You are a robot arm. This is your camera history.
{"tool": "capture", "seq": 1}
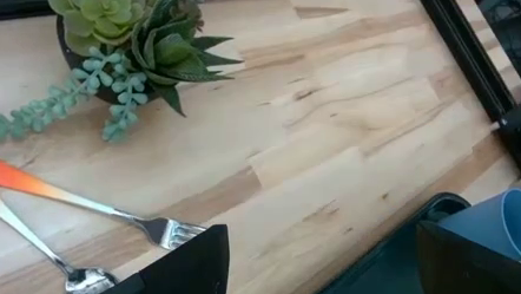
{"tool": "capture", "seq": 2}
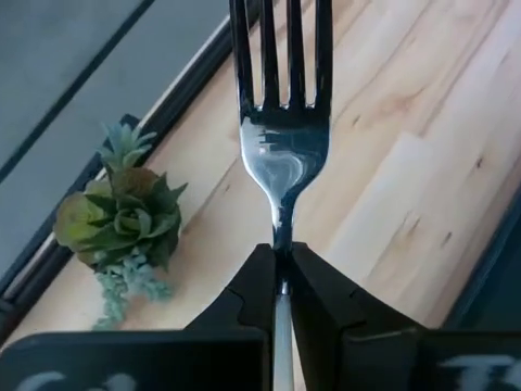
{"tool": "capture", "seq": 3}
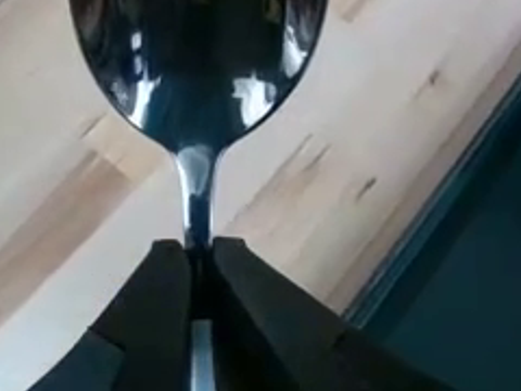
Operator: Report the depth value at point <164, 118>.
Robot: 9.8 cm
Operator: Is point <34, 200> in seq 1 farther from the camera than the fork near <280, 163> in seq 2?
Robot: yes
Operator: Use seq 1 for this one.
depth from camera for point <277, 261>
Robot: 36.5 cm
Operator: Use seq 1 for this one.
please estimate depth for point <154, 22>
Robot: 29.3 cm
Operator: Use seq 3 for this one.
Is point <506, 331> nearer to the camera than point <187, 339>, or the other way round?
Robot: point <187, 339>
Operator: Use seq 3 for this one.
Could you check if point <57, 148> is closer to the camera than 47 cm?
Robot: yes
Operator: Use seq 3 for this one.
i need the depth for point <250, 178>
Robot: 34.3 cm
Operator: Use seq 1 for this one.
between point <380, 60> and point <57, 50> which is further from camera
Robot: point <380, 60>
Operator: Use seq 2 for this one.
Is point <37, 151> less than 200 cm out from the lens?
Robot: yes
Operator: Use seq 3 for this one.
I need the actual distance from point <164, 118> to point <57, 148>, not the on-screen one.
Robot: 24.9 cm
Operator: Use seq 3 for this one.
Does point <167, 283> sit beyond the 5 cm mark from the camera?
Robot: yes
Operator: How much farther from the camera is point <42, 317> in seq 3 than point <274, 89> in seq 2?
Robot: 20.1 cm
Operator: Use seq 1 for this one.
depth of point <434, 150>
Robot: 54.1 cm
